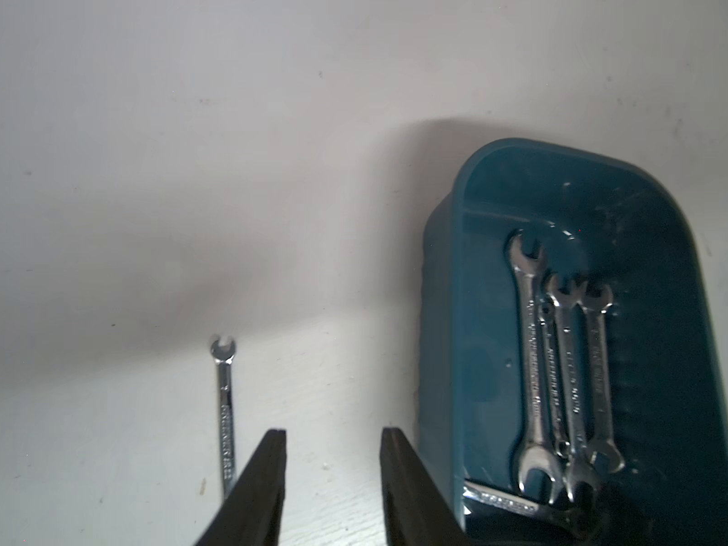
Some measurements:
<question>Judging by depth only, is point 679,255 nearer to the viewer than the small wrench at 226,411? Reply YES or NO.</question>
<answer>NO</answer>
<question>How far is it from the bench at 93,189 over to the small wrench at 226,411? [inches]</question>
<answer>Roughly 6 in</answer>
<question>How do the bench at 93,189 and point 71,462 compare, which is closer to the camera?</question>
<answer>Point 71,462</answer>
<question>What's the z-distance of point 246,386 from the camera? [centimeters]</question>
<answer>Roughly 18 cm</answer>
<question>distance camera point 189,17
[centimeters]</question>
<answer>Roughly 21 cm</answer>
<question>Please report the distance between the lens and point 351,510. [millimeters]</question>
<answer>Roughly 186 mm</answer>
